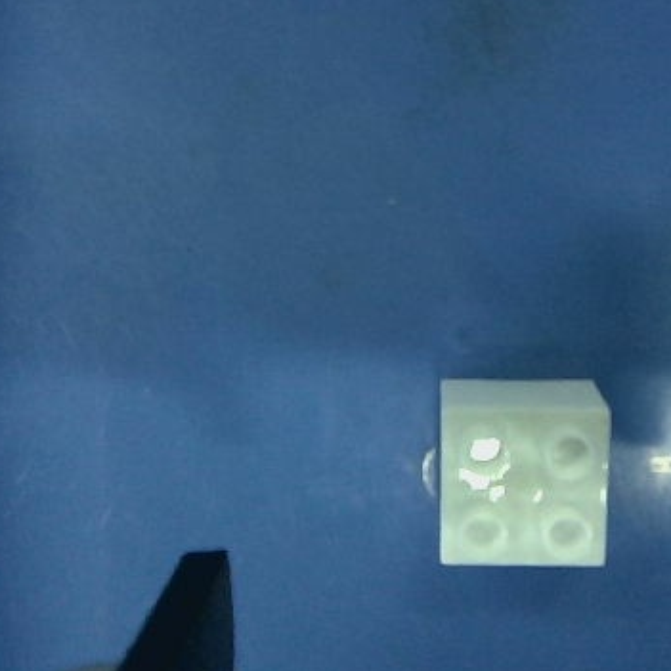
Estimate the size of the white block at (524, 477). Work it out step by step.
True size ~ 3.7 cm
Opposite edges: (524, 381), (524, 564)
Size in the image = 564 - 381 = 183 px
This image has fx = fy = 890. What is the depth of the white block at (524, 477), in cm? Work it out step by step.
Depth = focal length * true size / size in the image = 890 * 3.7 / 183 = 18.0 cm
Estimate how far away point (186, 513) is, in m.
0.201
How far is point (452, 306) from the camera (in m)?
0.192
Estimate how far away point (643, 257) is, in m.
0.190
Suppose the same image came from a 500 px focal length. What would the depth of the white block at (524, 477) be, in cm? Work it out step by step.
Depth = focal length * true size / size in the image = 500 * 3.7 / 183 = 10.1 cm
